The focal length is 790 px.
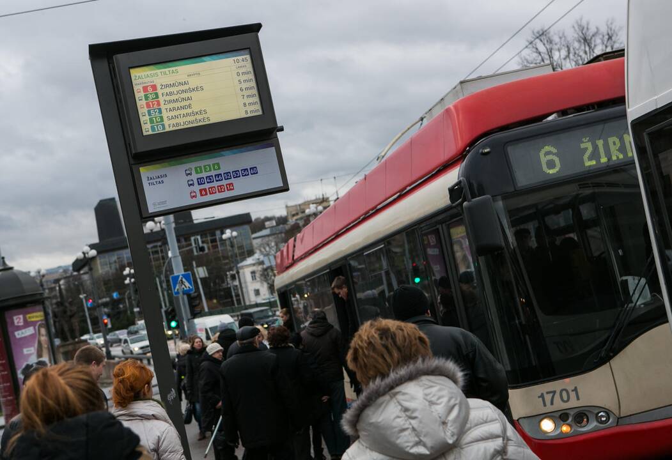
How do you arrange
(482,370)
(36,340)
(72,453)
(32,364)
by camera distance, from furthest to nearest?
1. (36,340)
2. (32,364)
3. (482,370)
4. (72,453)

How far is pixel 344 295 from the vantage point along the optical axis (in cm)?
924

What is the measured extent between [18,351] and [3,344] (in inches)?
13.7

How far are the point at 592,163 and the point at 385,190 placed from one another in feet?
10.5

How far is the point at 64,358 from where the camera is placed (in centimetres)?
3716

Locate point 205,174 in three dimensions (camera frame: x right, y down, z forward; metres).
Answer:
(-1.02, -0.43, 6.18)

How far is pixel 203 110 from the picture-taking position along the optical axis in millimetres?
6215

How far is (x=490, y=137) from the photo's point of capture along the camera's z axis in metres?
5.73

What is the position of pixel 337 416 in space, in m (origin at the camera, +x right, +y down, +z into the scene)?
(0.01, 2.10, 8.91)

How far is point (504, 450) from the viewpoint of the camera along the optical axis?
2.64m

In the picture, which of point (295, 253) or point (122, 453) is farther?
point (295, 253)

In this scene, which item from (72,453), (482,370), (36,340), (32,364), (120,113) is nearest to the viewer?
(72,453)

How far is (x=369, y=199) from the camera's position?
9.45 meters

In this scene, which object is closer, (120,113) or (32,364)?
(120,113)

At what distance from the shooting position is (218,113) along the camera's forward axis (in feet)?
20.5

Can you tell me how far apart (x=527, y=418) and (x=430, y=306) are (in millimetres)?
1774

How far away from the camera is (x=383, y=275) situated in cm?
831

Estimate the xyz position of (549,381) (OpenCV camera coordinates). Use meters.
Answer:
(1.44, 1.02, 5.32)

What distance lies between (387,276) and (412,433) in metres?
5.70

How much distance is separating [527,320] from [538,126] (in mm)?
1417

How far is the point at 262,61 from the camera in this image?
6445mm

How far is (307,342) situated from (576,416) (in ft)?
13.3

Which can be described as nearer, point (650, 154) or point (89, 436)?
point (89, 436)
